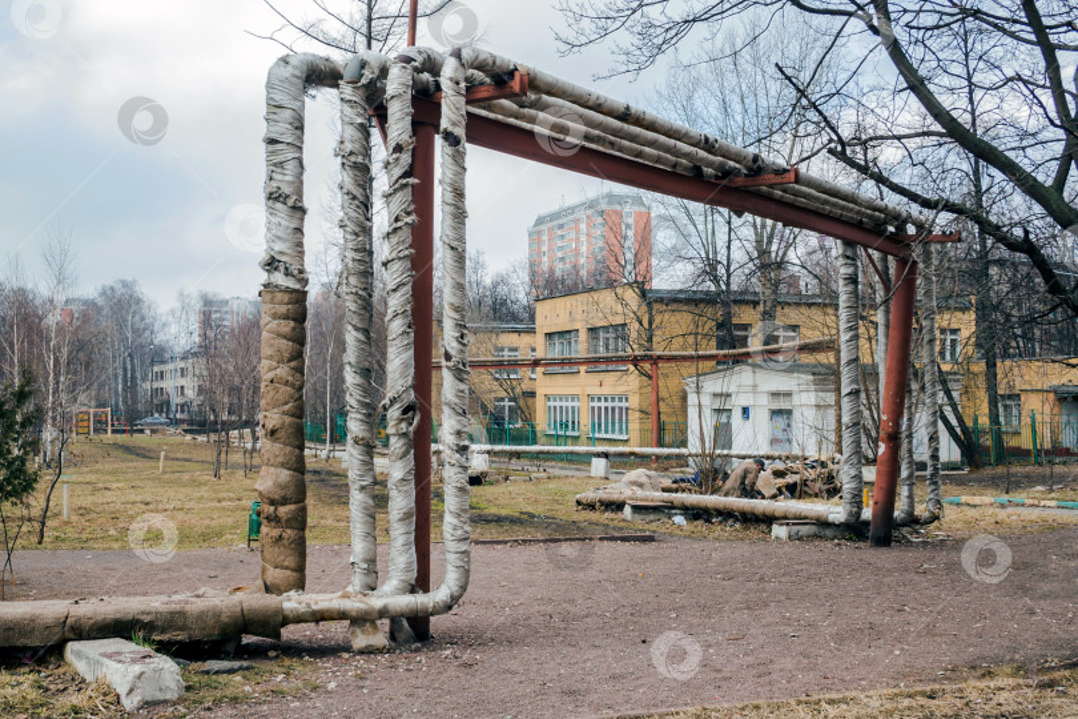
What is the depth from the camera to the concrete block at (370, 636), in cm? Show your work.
Opposite edges: (350, 641), (387, 641)
Real size parallel to the image plane ~ 24.2 cm
Size in the image = 387 - 350 = 37 px
Focal length ~ 830 px
Distance from the camera = focal length * real size / size in the image = 830 * 24.2 / 37 = 542.9 cm
